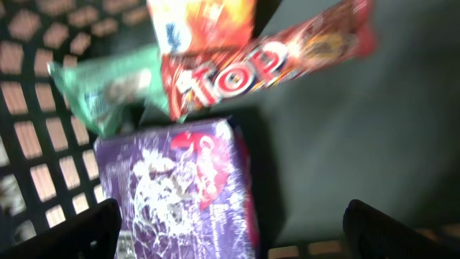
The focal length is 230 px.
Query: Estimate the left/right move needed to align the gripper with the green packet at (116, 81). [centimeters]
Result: 9.7 to the left
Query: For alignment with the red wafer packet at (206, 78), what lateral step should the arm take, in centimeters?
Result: 1.9 to the left
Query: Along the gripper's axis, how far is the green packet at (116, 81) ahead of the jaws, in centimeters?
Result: 12.2
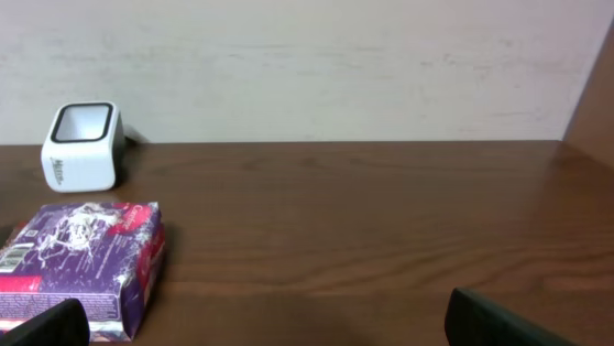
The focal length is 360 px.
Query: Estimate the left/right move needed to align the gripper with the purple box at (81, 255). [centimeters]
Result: 13.8 to the left
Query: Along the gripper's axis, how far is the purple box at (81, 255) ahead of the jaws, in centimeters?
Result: 15.9
